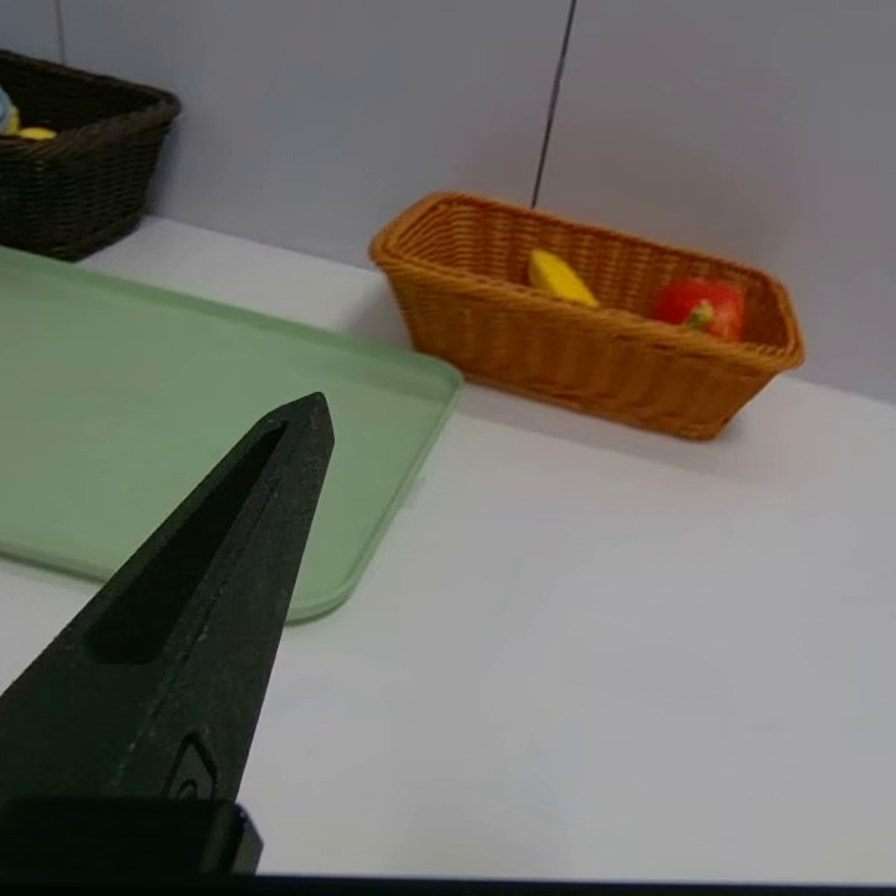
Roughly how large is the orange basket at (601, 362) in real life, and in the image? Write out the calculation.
Real size: about 26.1 cm
Opposite edges: (374, 262), (783, 370)
Apparent size = sqrt((783 - 374)^2 + (370 - 262)^2) = 423 px
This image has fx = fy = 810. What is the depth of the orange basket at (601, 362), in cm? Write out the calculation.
Depth = focal length * real size / apparent size = 810 * 26.1 / 423 = 50.0 cm
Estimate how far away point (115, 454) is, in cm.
41.7
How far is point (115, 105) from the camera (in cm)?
64.5
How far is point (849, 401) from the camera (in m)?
0.695
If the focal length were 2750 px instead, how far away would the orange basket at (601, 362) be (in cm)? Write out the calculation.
Depth = focal length * real size / apparent size = 2750 * 26.1 / 423 = 169.7 cm
